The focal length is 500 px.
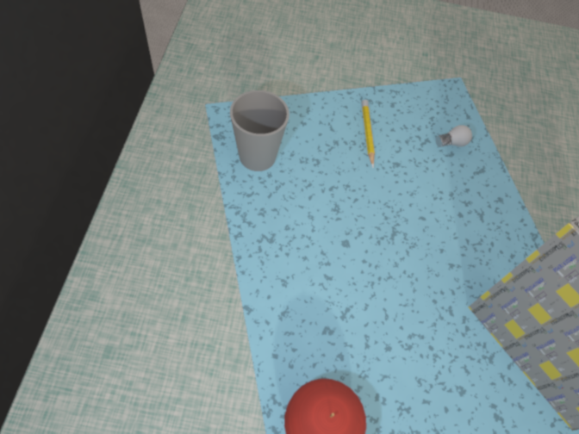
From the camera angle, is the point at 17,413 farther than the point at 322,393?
Yes

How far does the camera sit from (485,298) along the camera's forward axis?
21.76 inches

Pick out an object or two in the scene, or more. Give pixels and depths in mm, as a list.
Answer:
- pencil (368,131): 696 mm
- cup (258,120): 647 mm
- bulb (455,137): 686 mm

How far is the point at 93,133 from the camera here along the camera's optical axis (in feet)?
2.992

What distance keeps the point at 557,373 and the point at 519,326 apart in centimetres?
5.7

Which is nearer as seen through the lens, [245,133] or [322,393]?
[322,393]

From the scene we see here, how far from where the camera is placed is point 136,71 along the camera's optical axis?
3.471 feet

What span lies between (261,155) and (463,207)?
27.4 centimetres

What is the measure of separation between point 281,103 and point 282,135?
0.128ft

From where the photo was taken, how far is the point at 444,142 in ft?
2.246

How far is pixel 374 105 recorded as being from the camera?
73.3cm

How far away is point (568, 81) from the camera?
2.613ft

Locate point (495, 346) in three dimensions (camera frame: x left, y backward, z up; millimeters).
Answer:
(-236, -571, -148)

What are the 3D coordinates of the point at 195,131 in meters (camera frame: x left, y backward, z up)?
(0.128, -0.685, 0.116)

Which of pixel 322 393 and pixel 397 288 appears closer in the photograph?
pixel 322 393

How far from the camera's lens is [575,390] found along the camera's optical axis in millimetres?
496

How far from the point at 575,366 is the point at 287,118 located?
399 millimetres

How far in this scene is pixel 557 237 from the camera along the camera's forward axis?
42.4 cm
